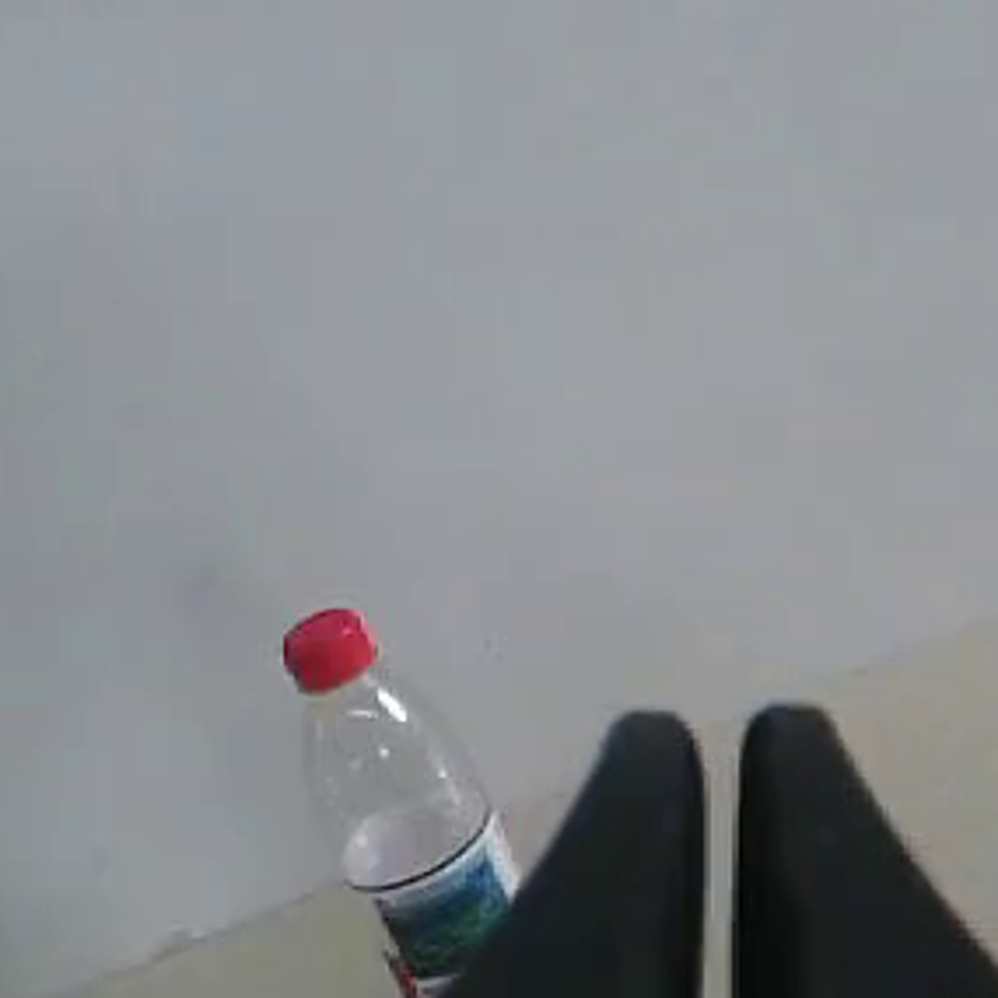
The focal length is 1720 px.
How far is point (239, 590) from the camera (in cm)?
84.7
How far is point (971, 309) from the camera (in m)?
0.87
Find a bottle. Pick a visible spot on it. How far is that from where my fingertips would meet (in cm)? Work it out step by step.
Where the fingertips would meet: at (718, 825), depth ≈ 12.0 cm
Bottle: at (400, 800), depth ≈ 68.8 cm
Forward = object depth − fingertip depth = 68.8 − 12.0 = 56.8 cm
Right of the fingertips ≈ -12.9 cm
Down from the fingertips ≈ 14.0 cm
Straight-line distance = √(forward² + right² + down²) = √(56.8² + (-12.9)² + 14.0²) = 59.9 cm
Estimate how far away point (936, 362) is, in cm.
87.4
